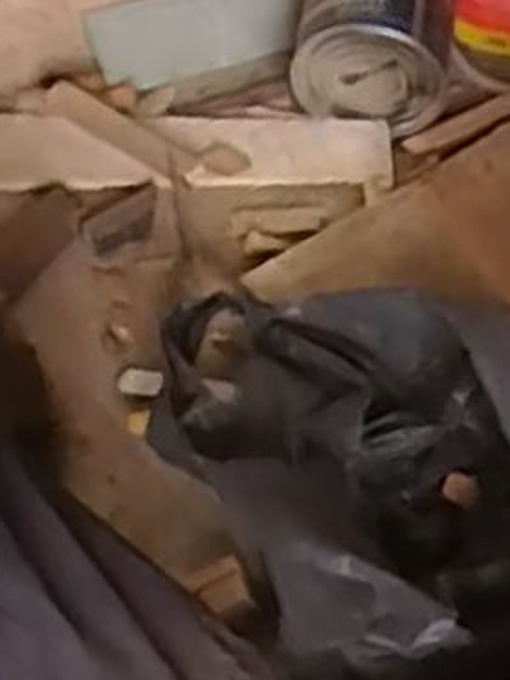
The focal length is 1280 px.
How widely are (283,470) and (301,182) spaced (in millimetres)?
281

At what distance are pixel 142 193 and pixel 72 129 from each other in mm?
74

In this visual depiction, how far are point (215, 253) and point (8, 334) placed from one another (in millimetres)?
156

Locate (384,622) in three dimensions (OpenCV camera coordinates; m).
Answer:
(0.068, 0.150, 0.668)

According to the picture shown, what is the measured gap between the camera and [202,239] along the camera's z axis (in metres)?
0.903

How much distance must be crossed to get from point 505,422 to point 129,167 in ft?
1.185

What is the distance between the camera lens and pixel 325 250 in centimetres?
89.5

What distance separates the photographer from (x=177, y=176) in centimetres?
92.0

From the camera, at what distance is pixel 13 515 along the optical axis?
52.1cm

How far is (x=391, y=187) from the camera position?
0.928 metres

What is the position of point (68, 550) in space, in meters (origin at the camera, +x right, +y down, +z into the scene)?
(-0.076, 0.087, 0.531)

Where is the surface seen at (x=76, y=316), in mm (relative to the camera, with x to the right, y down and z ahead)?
(-115, -14, 856)

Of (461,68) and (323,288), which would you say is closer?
(323,288)

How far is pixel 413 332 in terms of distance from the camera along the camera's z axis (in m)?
0.814

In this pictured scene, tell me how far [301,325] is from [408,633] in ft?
0.824

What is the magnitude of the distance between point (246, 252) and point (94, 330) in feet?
0.399

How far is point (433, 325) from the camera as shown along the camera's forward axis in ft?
2.645

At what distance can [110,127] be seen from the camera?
96.1 centimetres

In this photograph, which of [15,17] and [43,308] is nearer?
[43,308]

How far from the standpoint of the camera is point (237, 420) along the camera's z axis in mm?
777
